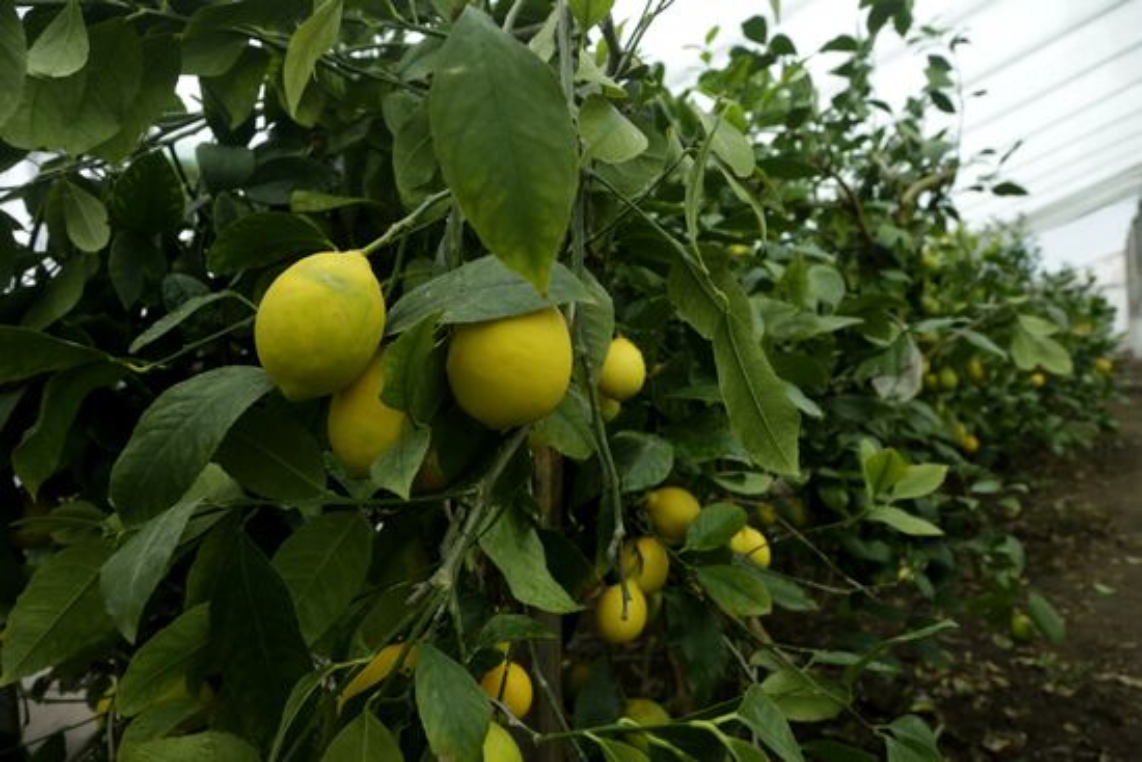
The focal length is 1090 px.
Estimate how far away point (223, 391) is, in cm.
55.3
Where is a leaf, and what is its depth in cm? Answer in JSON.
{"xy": [505, 144], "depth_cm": 42.3}
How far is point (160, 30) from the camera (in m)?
0.740
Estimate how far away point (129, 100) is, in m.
0.708
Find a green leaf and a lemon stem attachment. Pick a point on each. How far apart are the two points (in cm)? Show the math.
Green leaf: at (254, 640), depth ~ 59.2 cm
Lemon stem attachment: at (405, 223), depth ~ 58.0 cm
Gap in the image plane ~ 23.9 cm
Depth gap = 59.2 - 58.0 = 1.2 cm
Total distance = sqrt(gap in the image plane**2 + depth gap**2) = sqrt(23.9**2 + 1.2**2) = 23.9 cm
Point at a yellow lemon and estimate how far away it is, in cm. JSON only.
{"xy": [320, 324], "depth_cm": 52.3}
